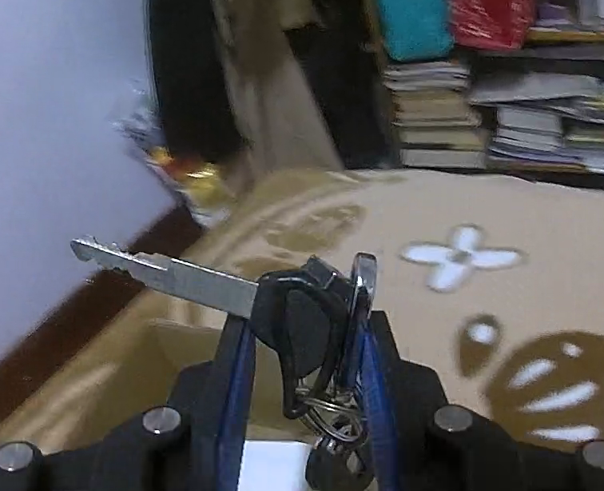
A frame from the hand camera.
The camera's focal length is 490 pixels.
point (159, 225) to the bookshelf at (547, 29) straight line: 1.149 m.
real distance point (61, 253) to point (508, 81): 1.189 m.
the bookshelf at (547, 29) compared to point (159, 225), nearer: The bookshelf at (547, 29).
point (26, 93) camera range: 1.006 m.
